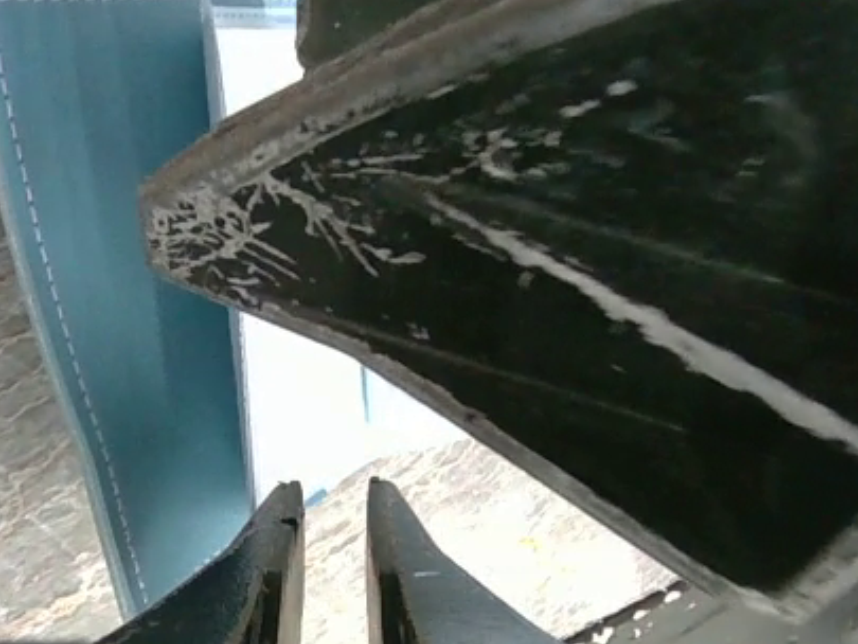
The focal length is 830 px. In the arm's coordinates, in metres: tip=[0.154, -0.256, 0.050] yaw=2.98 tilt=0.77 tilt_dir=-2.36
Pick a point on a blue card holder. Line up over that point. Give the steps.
Blue card holder: pixel (87, 68)
Going straight down, the gripper lands at: (267, 462)
Offset right in the image ~ -0.031 m
Offset up in the image ~ 0.075 m
Image right, in the arm's axes = (cos(yaw), sin(yaw)) = (cos(2.98), sin(2.98)) = (-0.987, 0.161)
Image up, in the arm's axes = (-sin(yaw), cos(yaw)) = (-0.161, -0.987)
Move = offset right * image right + offset up * image up = -0.031 * (-0.987, 0.161) + 0.075 * (-0.161, -0.987) = (0.019, -0.079) m
New position = tip + move = (0.154, -0.256) + (0.019, -0.079) = (0.173, -0.335) m
Distance to move = sqrt(0.019**2 + (-0.079)**2) = 0.081 m
Lined up before moving (within 0.02 m)? 0.081 >= 0.02, so no
